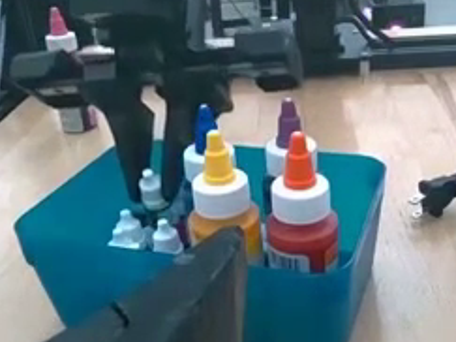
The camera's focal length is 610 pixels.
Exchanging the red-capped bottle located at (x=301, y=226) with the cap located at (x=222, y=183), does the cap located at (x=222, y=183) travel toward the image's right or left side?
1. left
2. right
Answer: 2
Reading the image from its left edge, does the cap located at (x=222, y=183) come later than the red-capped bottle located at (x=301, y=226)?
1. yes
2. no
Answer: 2
